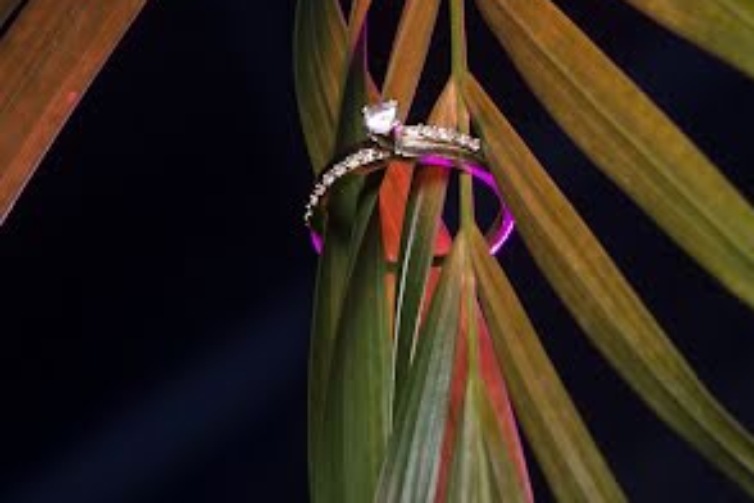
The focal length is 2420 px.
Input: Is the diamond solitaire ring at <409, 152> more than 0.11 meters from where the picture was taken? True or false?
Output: True.
